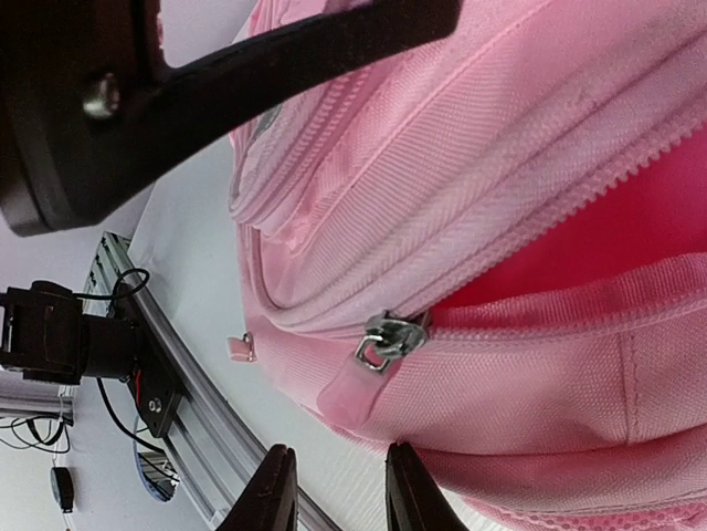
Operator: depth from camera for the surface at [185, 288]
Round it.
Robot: 14 in.
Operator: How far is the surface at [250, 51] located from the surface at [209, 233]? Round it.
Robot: 12 in.
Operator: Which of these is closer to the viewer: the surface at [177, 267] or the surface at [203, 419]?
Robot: The surface at [203, 419].
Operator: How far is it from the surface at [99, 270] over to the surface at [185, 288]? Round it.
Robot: 9 in.
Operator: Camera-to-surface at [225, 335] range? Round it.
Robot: 12 in.
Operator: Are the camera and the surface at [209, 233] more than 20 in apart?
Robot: No.
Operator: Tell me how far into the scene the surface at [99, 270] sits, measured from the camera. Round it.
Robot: 19 in.
